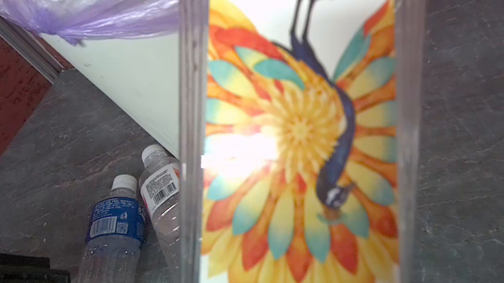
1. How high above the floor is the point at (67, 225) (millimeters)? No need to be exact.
0
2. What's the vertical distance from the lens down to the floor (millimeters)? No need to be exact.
346
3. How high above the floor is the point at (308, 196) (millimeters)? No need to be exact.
286
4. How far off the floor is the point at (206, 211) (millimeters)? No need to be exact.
289
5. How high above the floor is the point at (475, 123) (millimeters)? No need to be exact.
0
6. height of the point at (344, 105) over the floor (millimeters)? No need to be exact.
294
